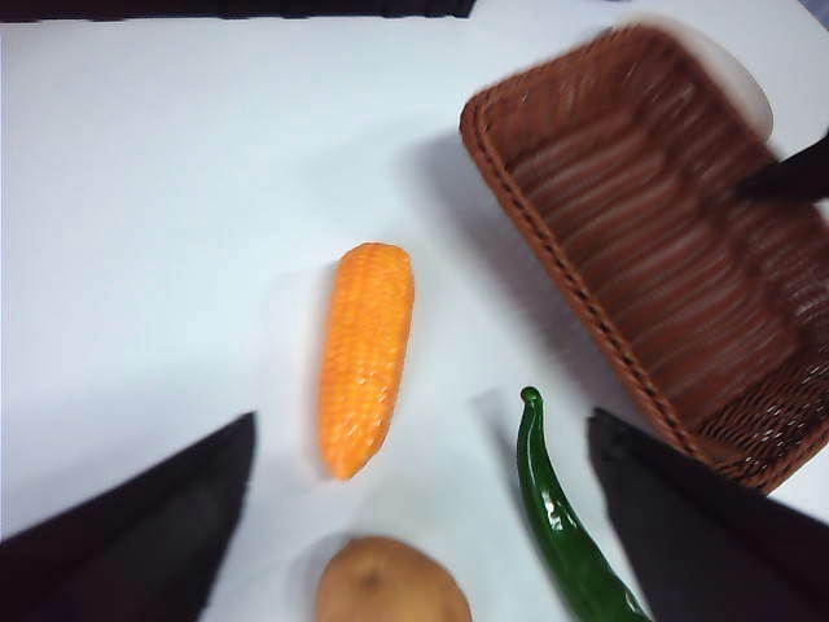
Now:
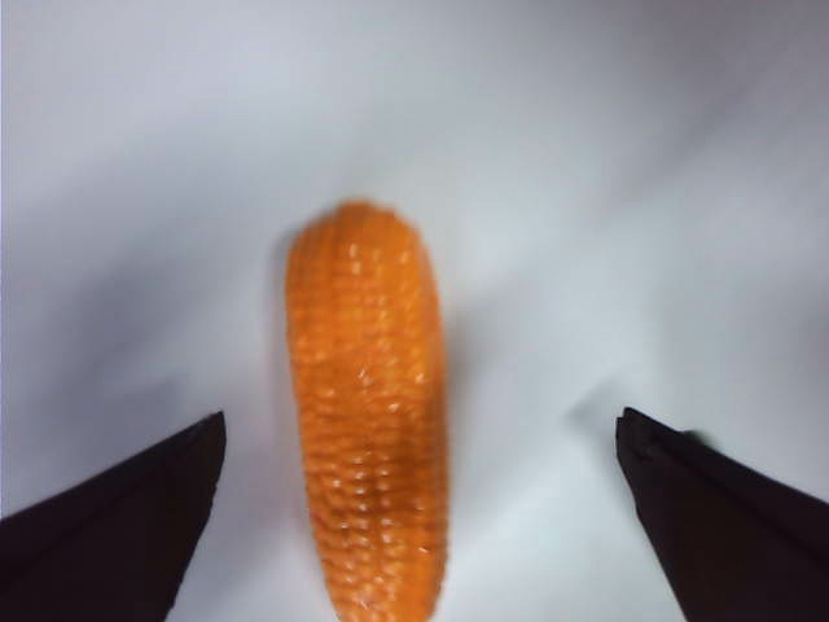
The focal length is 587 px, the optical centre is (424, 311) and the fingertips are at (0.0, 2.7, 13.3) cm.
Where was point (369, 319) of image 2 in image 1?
[382, 285]
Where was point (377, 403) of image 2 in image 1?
[376, 324]
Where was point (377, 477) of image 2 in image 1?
[368, 359]
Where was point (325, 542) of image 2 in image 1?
[328, 391]
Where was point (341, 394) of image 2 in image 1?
[358, 316]
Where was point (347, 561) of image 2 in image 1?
[341, 397]
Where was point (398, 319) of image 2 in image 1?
[396, 291]
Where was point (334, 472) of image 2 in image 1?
[344, 353]
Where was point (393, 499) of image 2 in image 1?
[373, 372]
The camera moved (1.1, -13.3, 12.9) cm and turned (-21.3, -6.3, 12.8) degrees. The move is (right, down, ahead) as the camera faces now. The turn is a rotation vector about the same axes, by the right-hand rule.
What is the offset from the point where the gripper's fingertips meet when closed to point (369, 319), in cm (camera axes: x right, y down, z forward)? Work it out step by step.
Same point in image 1: (382, 285)
Lens distortion: small
With the camera's turn undone = (382, 285) rotated by (21.3, 6.3, -12.8) degrees = (415, 58)
Shift in y = 58 - 319 = -261 px
Pixels from centre = 58 - 311 = -253 px
Depth = (focal length × move down - pixels from centre × move ahead) / shift = (587 × (-13.3) - (-253) × 12.9) / (-261) = (-7807.1 - (-3263.7)) / (-261) = -4543.4 / (-261) = 17.4 cm
Right of the camera = (x - centre x) × depth / focal length = (369 - 424) × 17.4 / 587 = -1.6 cm
Down from the camera = (y - centre y) × depth / focal length = (319 - 311) × 17.4 / 587 = 0.2 cm
From the fingertips = (right, down, depth) - fingertips = (-1.6, 0.2, 17.4) - (0.0, 2.7, 13.3) = (-1.6, -2.5, 4.1) cm
If I closed now, would that point be between the fingertips? no
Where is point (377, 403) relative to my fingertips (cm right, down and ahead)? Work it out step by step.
Same point in image 1: (376, 324)
Lens distortion: small
With the camera's turn undone = (376, 324) rotated by (21.3, 6.3, -12.8) degrees = (419, 103)
Shift in y = 103 - 403 = -300 px
Pixels from centre = 103 - 311 = -208 px
Depth = (focal length × move down - pixels from centre × move ahead) / shift = (587 × (-13.3) - (-208) × 12.9) / (-300) = (-7807.1 - (-2683.2)) / (-300) = -5123.9 / (-300) = 17.1 cm
Right of the camera = (x - centre x) × depth / focal length = (377 - 424) × 17.1 / 587 = -1.4 cm
Down from the camera = (y - centre y) × depth / focal length = (403 - 311) × 17.1 / 587 = 2.7 cm
From the fingertips = (right, down, depth) - fingertips = (-1.4, 2.7, 17.1) - (0.0, 2.7, 13.3) = (-1.4, 0.0, 3.8) cm
If I closed now, would that point be between the fingertips? no
